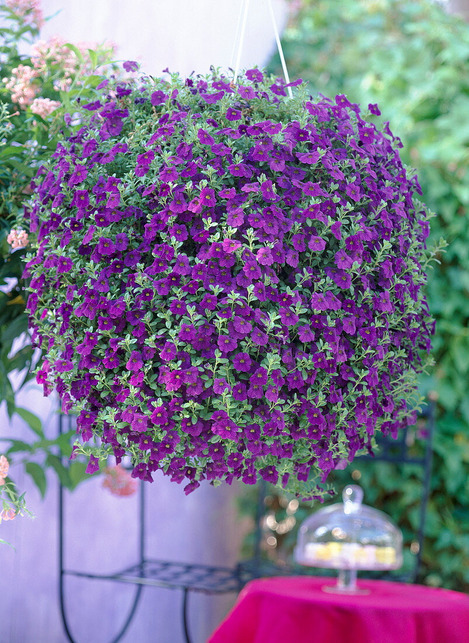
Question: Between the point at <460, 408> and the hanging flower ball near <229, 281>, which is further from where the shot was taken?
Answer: The point at <460, 408>.

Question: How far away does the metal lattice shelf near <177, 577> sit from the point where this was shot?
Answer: 2.59 m.

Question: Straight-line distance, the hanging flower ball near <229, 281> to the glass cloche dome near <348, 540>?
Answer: 1.20 m.

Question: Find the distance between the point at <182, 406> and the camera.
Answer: 1.38 m.

